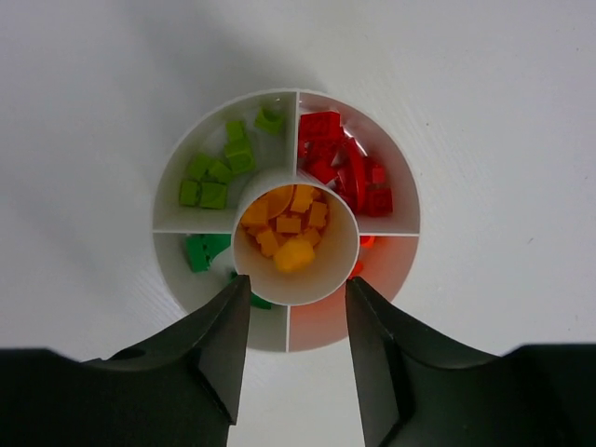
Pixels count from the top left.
More than 330mm between the camera and the white dish at x=380, y=126? Yes or no?
No
How far back from the lens is the central cup at x=346, y=251, in millimeters?
190
Is the distance from the camera to the spot at x=54, y=101 smaller than the distance from the camera to the spot at x=536, y=69? Yes or no?
Yes
Estimate the camera's range to the spot at x=60, y=229. Use millimeters.
271
How much is the distance from the central cup at x=346, y=251 to the white dish at x=380, y=126, in millimeters?
68
Compute the norm of the vector from the spot at x=60, y=229 to the spot at x=494, y=304. Use millimeters.
370
Can you tell how far the spot at x=178, y=259 is from the camera, in millimeters?
221
